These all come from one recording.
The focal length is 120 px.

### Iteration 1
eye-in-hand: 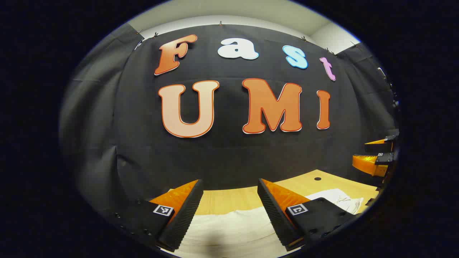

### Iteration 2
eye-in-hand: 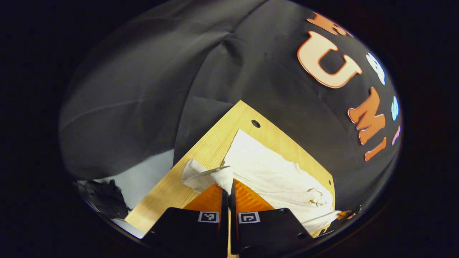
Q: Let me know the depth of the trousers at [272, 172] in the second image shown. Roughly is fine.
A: ~345 mm
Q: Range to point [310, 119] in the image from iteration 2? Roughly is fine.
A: ~540 mm
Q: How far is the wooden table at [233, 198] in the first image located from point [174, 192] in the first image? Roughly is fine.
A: ~596 mm
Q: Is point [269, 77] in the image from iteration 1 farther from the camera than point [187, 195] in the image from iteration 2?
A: yes
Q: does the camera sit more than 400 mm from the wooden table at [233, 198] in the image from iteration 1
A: yes
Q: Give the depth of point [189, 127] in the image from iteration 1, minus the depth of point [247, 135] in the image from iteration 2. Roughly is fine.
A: 97 mm
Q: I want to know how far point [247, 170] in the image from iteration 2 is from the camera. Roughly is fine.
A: ~302 mm
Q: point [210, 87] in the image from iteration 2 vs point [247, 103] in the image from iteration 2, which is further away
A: point [247, 103] in the image from iteration 2
